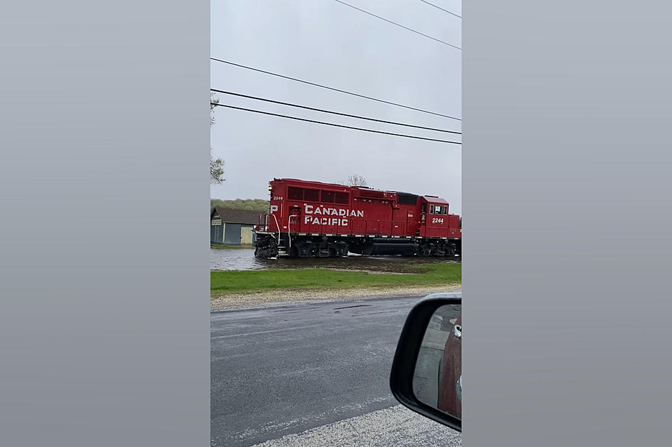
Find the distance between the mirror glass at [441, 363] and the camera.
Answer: From the viewpoint of this photo, the mirror glass at [441, 363] is 35.2 inches away.
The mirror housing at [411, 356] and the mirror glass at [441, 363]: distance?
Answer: The mirror glass at [441, 363] lies at a distance from the mirror housing at [411, 356] of about 1.7 inches.
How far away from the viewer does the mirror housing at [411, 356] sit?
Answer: Seen from the camera, the mirror housing at [411, 356] lies at a depth of 35.6 inches.
